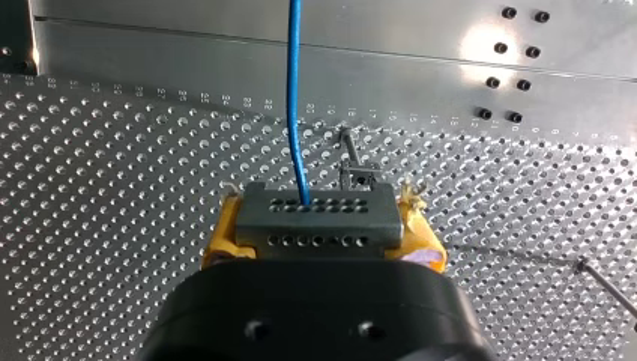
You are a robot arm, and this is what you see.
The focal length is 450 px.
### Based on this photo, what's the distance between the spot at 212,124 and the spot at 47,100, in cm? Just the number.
15.3

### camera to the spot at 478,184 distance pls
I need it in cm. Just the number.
46.3

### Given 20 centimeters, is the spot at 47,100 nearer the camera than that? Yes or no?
No.

